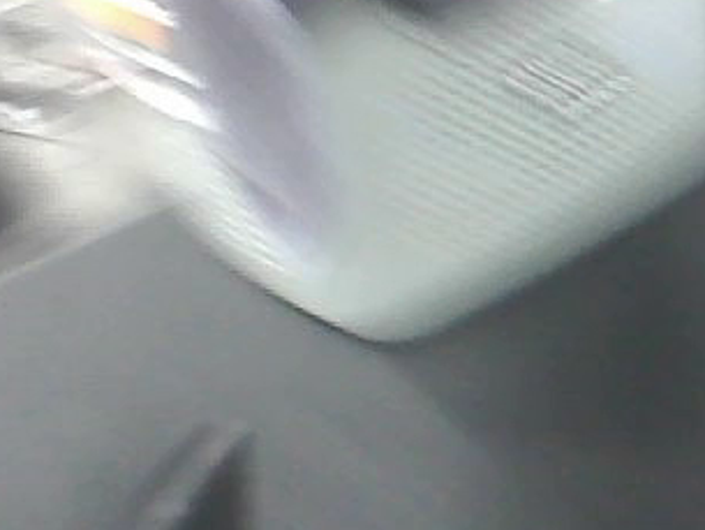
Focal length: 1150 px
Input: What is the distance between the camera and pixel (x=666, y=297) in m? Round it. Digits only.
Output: 0.63
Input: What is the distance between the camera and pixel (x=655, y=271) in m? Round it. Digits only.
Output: 0.65
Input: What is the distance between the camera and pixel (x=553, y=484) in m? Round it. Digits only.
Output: 0.54
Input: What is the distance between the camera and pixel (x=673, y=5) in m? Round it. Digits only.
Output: 0.59
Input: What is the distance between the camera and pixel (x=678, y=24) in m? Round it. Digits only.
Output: 0.60
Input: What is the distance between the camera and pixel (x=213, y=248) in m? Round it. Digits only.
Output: 0.78
